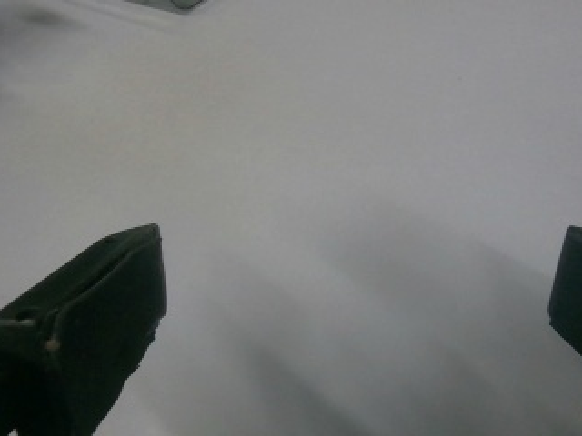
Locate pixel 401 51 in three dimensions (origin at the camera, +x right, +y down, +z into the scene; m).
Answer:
(0.064, -0.097, 0.226)

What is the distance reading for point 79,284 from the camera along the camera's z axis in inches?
2.63

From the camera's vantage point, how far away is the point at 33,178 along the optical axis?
22.9cm

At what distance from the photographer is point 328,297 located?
0.142m

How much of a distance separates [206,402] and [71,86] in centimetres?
25.3

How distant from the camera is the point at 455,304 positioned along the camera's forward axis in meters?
0.129

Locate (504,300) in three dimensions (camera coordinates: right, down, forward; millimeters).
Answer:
(70, 27, 125)

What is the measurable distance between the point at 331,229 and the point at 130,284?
96mm

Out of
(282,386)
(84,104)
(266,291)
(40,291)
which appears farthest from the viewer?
(84,104)

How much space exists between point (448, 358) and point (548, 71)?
0.156 metres

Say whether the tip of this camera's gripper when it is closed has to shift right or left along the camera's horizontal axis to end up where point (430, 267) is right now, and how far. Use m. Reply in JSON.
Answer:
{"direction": "right", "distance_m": 0.034}

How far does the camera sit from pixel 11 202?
220mm

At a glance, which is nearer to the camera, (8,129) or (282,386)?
(282,386)

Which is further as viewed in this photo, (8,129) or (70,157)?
(8,129)

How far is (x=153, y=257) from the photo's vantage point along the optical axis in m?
0.086

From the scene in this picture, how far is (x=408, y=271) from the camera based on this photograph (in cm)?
14.0

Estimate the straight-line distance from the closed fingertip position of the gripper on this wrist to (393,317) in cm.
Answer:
3.7

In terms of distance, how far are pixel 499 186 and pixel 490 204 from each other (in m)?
0.010

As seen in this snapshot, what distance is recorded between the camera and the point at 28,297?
0.211ft

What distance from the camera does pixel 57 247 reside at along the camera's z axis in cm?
19.1

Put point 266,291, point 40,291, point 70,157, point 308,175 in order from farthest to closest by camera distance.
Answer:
point 70,157 > point 308,175 > point 266,291 > point 40,291

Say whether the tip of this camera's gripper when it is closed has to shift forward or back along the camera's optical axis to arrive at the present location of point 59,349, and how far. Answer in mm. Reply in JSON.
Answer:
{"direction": "back", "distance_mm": 53}

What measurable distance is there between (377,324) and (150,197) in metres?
0.126

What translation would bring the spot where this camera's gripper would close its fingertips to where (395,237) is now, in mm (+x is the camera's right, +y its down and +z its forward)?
(25, -1, 39)

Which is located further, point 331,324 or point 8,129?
point 8,129

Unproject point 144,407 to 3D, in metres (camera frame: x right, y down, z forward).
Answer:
(-0.048, 0.063, 0.133)

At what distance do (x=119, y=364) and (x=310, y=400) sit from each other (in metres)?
0.068
